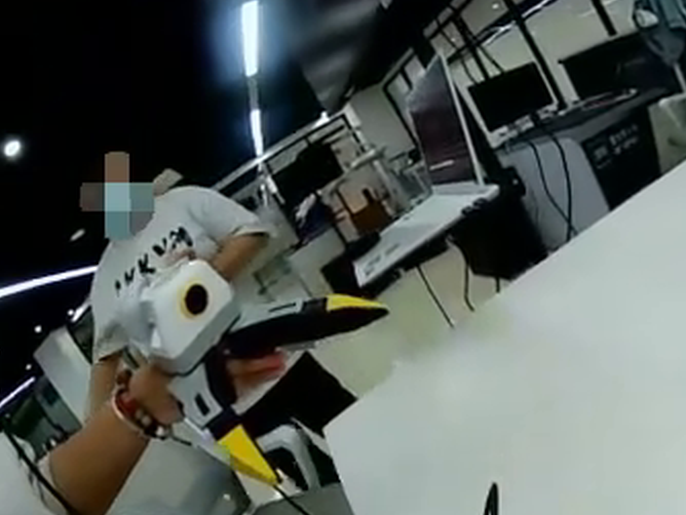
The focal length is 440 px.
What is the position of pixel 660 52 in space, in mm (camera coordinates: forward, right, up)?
(1716, 1551, 1235)

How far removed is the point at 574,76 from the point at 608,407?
3.67m

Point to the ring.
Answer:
(491,513)

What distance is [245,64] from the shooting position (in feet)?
11.10

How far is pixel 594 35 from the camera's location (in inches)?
116.12

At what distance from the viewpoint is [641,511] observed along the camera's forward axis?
6.79 inches

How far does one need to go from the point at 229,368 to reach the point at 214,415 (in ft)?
0.28

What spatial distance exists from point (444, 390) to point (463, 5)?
16.321 feet

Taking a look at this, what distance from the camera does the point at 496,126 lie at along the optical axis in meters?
2.54

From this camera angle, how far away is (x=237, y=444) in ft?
0.81

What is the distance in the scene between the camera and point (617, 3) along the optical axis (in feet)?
8.42

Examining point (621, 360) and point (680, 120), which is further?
point (680, 120)

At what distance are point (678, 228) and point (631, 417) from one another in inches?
12.85

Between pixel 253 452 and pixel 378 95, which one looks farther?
pixel 378 95

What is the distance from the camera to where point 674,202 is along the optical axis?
501mm

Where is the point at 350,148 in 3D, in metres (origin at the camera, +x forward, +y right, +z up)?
(5.546, 0.036, 1.402)

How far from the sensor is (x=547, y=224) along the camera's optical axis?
2.17 metres
